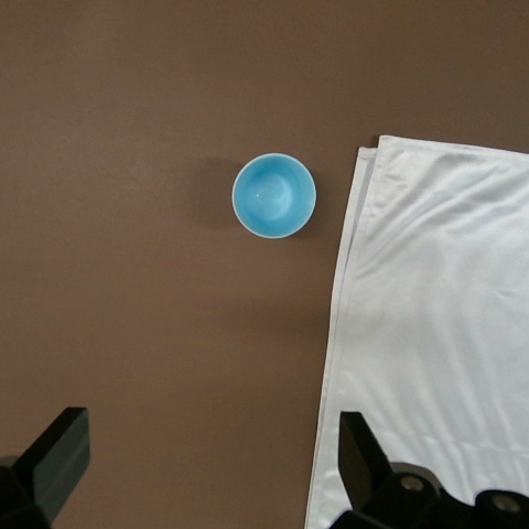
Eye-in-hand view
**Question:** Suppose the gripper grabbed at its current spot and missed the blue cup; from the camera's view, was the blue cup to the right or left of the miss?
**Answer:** right

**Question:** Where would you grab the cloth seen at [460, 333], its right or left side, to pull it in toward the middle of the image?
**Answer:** left

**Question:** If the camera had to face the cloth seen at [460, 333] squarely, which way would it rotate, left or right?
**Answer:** right

